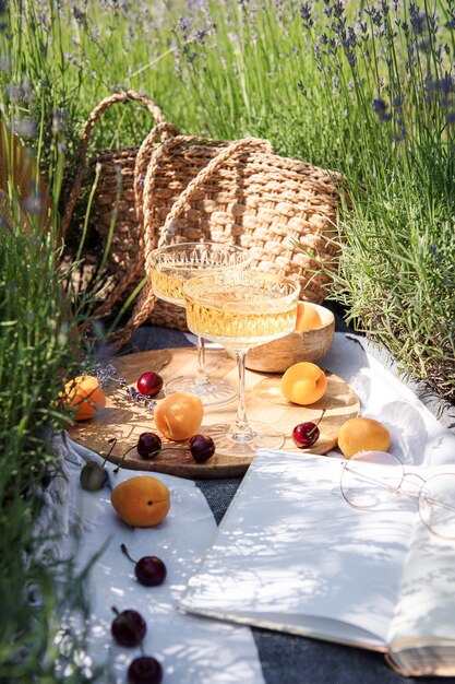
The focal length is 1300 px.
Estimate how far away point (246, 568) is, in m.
0.970
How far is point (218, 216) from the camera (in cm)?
141.4
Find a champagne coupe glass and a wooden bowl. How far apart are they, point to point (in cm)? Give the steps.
Champagne coupe glass: at (240, 331), depth ≈ 112.2 cm
Wooden bowl: at (295, 345), depth ≈ 127.3 cm
Gap in the image plane ≈ 5.7 cm
Depth gap = 127.3 − 112.2 = 15.1 cm
Straight-line distance = √(gap in the image plane² + depth gap²) = √(5.7² + 15.1²) = 16.1 cm
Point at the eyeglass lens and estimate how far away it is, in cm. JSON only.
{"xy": [371, 479], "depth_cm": 105.7}
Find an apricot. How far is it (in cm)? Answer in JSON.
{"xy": [141, 500], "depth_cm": 102.6}
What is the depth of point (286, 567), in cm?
96.8
